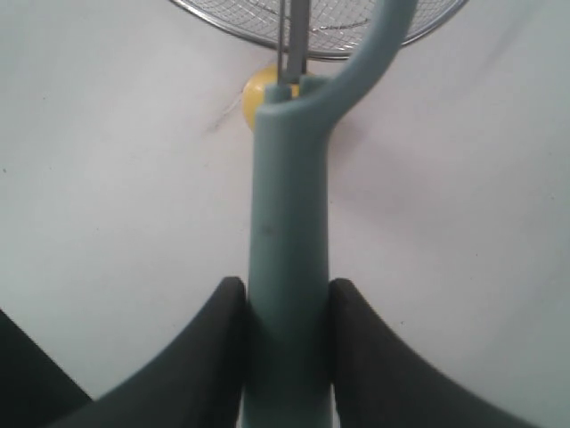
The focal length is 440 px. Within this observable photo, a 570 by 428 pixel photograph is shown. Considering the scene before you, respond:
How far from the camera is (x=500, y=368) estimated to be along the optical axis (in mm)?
307

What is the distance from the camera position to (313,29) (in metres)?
0.337

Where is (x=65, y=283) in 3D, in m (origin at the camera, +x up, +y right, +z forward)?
(-0.069, -0.172, 0.349)

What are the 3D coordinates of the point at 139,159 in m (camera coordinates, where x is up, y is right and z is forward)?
(0.028, -0.115, 0.350)

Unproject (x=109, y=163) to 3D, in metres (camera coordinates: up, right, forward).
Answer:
(0.025, -0.140, 0.353)

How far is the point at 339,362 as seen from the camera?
0.098 meters

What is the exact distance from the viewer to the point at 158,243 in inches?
13.49

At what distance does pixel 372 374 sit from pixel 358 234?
0.256 m

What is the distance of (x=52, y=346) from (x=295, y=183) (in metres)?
0.328

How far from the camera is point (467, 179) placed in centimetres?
32.1

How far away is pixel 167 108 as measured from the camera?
0.351 meters

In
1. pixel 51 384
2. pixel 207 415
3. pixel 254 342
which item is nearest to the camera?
pixel 207 415

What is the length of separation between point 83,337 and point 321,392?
0.296 metres

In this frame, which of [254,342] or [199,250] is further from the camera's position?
[199,250]

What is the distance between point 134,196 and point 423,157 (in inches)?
8.82

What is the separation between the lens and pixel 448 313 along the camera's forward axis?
1.031ft

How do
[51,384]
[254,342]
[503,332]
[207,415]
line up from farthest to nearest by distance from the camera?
[51,384] > [503,332] > [254,342] > [207,415]

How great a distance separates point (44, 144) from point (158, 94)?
10.3 cm

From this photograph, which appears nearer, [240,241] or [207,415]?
[207,415]

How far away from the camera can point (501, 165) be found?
1.045 feet

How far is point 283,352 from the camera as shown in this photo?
0.334 feet

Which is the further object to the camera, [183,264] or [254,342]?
[183,264]
